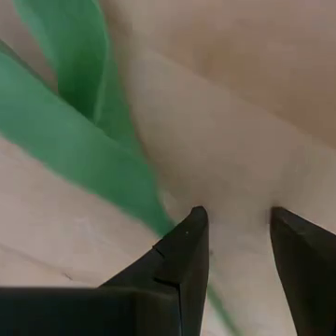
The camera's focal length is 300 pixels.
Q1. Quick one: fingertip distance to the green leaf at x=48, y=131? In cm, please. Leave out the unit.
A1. 7.1

